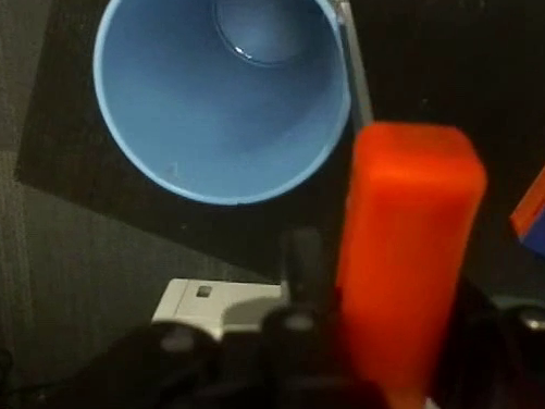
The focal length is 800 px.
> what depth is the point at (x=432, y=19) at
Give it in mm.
Close to 362 mm.
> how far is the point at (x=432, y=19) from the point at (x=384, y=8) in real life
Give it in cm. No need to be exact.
Roughly 2 cm in a straight line.
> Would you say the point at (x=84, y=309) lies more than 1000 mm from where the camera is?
Yes
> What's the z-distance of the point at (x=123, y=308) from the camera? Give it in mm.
1359 mm, roughly.
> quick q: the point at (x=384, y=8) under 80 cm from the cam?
Yes
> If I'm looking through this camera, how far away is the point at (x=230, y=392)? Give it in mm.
116 mm or so.
